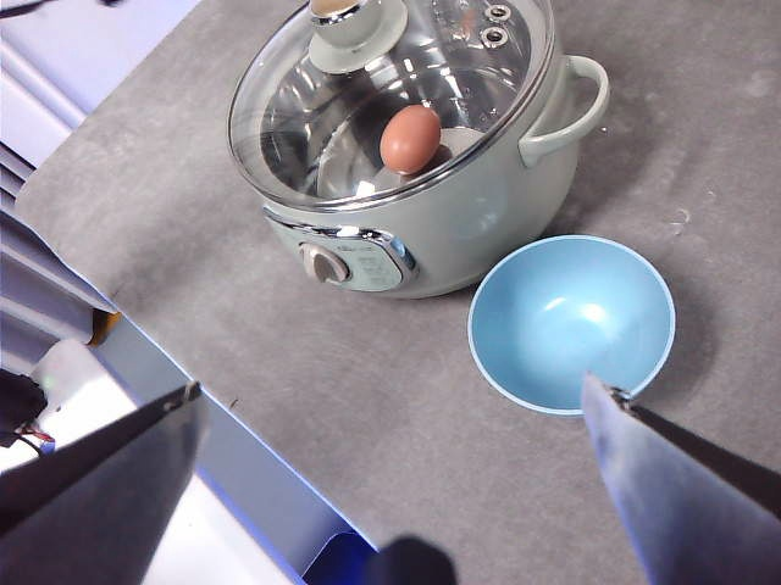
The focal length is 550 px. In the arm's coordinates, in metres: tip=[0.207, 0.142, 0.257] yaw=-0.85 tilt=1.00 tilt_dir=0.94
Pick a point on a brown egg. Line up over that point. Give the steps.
Brown egg: at (411, 135)
Going straight down, the gripper lands at: (525, 555)
Error right in the picture ≈ -0.041 m
Error up in the picture ≈ 0.276 m
Picture right, in the arm's axes = (cos(yaw), sin(yaw)) = (cos(-0.85), sin(-0.85)) = (0.660, -0.751)
Picture up, in the arm's axes = (-sin(yaw), cos(yaw)) = (0.751, 0.660)
Move = error right × picture right + error up × picture up = -0.041 × (0.660, -0.751) + 0.276 × (0.751, 0.660) = (0.180, 0.213) m
Target = tip + move = (0.207, 0.142) + (0.180, 0.213) = (0.387, 0.355) m
Length of the move = √(0.180² + 0.213²) = 0.279 m
Lined up before the move (within 0.02 m)? 0.279 ≥ 0.02, so no
